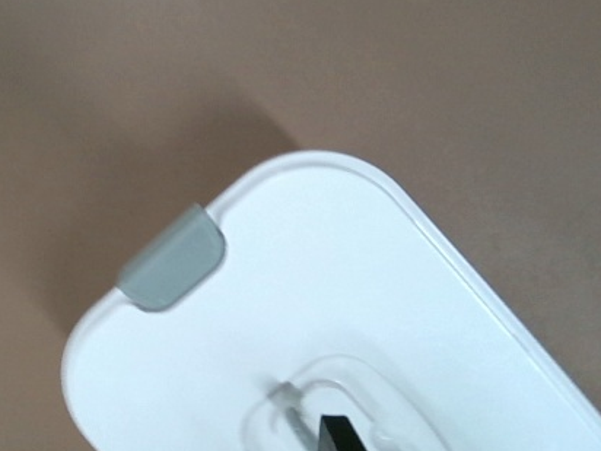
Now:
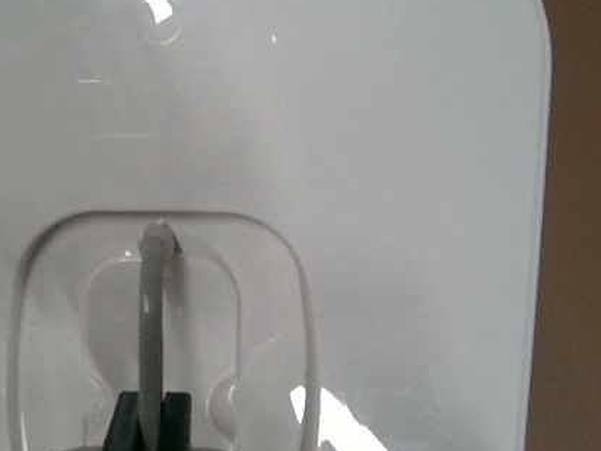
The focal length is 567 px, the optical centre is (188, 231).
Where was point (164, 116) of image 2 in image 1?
out of view
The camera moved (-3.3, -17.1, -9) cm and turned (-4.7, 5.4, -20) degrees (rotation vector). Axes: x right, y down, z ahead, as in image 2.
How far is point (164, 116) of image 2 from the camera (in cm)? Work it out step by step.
In image 1: out of view, so can't triangulate
Depth by eye ~ 21.1 cm
